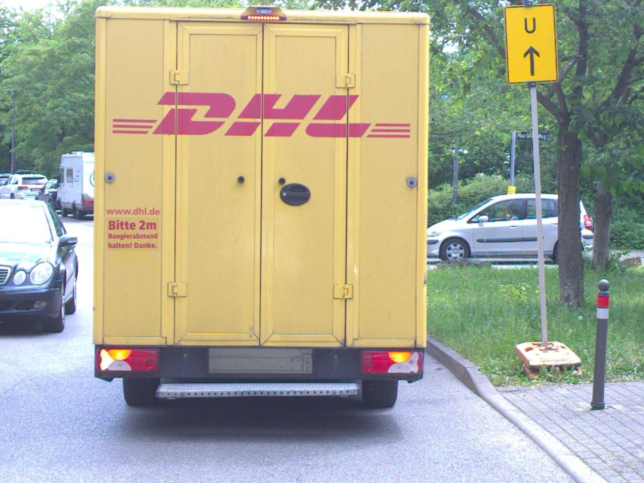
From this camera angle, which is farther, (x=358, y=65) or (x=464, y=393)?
(x=464, y=393)

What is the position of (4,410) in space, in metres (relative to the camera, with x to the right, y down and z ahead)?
(-2.24, 1.18, 11.76)

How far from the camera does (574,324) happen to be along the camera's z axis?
53.0 feet

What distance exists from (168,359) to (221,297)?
0.50 m

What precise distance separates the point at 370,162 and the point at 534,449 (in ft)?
6.57

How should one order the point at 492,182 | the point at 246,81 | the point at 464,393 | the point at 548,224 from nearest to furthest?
1. the point at 246,81
2. the point at 464,393
3. the point at 548,224
4. the point at 492,182

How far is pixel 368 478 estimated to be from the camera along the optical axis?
8.99 meters

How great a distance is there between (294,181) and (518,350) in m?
4.72

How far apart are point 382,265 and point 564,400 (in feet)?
8.83

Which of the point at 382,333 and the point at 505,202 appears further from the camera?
the point at 505,202

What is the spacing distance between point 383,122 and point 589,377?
3.77m

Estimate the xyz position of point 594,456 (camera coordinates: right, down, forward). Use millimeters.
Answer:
(1579, 1235, 9589)

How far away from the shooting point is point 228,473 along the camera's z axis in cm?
914

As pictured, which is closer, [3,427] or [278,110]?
[278,110]

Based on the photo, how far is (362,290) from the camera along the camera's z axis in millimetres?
10196

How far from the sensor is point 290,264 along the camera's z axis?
10137mm

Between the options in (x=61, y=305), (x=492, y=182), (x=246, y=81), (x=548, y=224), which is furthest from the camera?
(x=492, y=182)

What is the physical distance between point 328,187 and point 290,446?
5.21 ft

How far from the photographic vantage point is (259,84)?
10143 mm

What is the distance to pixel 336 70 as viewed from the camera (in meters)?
10.1

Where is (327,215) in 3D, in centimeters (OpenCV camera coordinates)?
(4, -16, 1018)

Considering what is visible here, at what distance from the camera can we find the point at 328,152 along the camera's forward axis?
10.1 m

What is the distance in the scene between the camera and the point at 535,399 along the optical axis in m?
12.3
